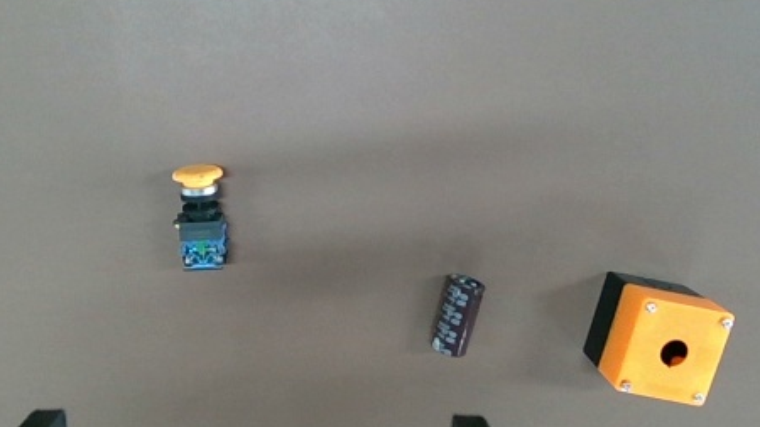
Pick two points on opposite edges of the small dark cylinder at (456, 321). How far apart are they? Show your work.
Physical span ~ 6.8 cm
Endpoints: (448, 356), (467, 275)
Apparent span = sqrt((467 - 448)**2 + (356 - 275)**2) = 83 px
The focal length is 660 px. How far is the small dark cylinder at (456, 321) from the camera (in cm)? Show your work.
Distance from the camera = focal length * physical span / apparent span = 660 * 6.8 / 83 = 54.1 cm
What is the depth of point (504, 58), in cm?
50.5
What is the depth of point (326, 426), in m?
0.57
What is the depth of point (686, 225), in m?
0.53
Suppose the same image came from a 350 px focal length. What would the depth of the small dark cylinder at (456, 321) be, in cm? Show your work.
Distance from the camera = focal length * physical span / apparent span = 350 * 6.8 / 83 = 28.7 cm
